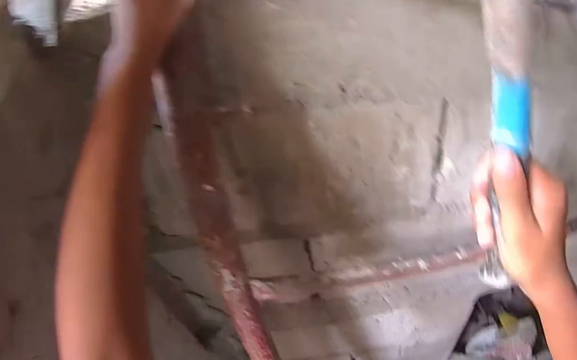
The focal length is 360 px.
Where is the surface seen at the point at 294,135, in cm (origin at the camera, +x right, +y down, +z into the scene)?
(0.7, -5.1, 40.8)

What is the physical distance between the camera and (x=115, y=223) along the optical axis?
0.695 ft

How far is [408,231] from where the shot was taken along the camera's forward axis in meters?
0.534

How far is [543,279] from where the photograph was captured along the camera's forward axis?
0.658 ft

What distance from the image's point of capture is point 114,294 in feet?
0.650

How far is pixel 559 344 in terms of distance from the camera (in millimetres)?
217

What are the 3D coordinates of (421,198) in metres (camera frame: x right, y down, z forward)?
(0.186, 0.027, 0.483)

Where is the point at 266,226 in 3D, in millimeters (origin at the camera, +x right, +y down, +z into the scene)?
(-33, 67, 516)

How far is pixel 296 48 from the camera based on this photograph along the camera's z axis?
34.0 centimetres

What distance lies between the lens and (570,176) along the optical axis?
17.96 inches

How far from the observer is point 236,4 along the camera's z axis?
12.16 inches

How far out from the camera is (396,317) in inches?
28.34
